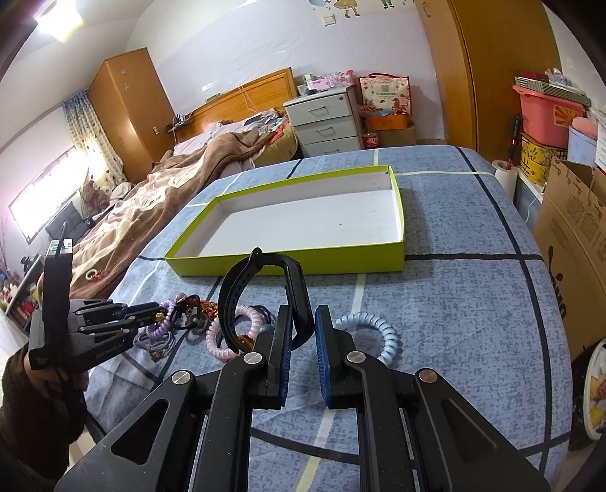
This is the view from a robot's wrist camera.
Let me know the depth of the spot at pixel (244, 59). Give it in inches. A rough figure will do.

55 in.

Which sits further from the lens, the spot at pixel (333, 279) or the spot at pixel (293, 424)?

The spot at pixel (333, 279).

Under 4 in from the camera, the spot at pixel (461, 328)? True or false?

False.

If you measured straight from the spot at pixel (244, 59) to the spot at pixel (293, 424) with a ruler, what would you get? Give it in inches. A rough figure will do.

87 in.

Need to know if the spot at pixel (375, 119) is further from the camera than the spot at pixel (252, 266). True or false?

True.

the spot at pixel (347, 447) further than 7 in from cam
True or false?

False.

